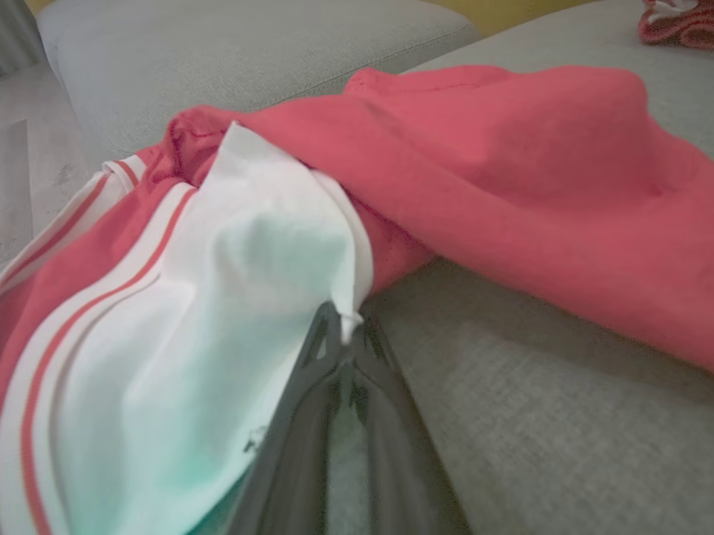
Who's closer to the camera, the spot at pixel (x=674, y=23) or the spot at pixel (x=44, y=302)?
Answer: the spot at pixel (x=44, y=302)
Quick one: depth of the spot at pixel (x=484, y=137) in meters?
Answer: 0.119 metres
what is distance between the spot at pixel (x=624, y=490) and the spot at pixel (x=674, y=23)
(Unit: meters)
Answer: 0.324 metres
Pick the farther one: the spot at pixel (x=635, y=162) or the spot at pixel (x=13, y=198).
Answer: the spot at pixel (x=13, y=198)
What's the spatial distance between the spot at pixel (x=484, y=137) and the spot at pixel (x=361, y=117) in meters?
Answer: 0.040 metres
Check whether the distance from the camera to the spot at pixel (x=624, y=490) exceeds 0.06 metres.
Answer: yes
What's the camera depth reading for the spot at pixel (x=361, y=117) in meters?
Answer: 0.113 metres
Give an estimate of the distance between the spot at pixel (x=13, y=198) and the spot at pixel (x=635, y=162). (Unit: meters)
Answer: 1.482 metres
